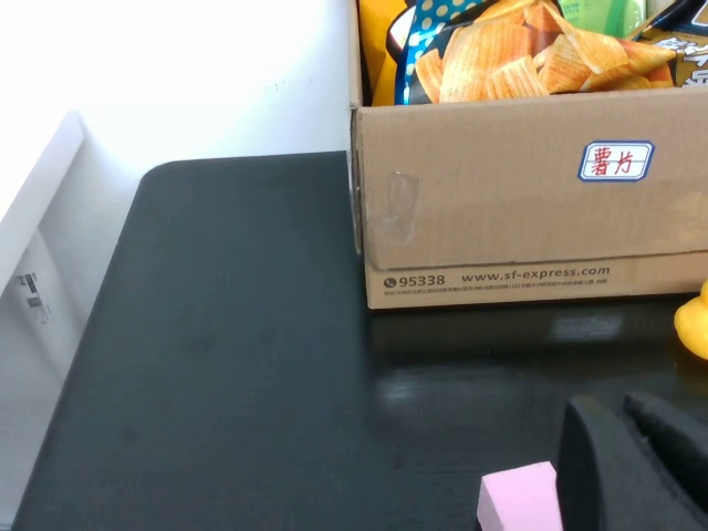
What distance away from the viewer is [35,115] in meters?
0.615

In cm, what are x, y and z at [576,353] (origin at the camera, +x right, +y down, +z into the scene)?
(13.7, 4.8, 40.4)

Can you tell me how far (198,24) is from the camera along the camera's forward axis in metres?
0.578

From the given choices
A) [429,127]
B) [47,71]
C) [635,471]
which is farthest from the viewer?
[47,71]

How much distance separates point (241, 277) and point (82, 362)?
0.388 feet

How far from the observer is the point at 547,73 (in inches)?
15.30

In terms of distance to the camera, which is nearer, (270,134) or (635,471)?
(635,471)

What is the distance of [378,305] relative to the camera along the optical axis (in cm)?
43.2

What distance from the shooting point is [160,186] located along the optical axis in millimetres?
576

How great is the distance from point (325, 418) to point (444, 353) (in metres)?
0.086

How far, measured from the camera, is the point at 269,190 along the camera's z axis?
563 mm

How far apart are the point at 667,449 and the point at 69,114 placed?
0.629 metres

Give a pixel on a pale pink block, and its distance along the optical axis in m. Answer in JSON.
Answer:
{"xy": [520, 499], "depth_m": 0.286}

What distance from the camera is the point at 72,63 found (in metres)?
0.598

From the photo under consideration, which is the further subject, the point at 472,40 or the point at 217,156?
the point at 217,156

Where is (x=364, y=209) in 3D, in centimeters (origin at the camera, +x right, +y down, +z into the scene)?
(0.8, -3.7, 38.0)

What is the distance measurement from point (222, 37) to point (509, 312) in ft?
1.149

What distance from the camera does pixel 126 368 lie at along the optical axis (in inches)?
16.30
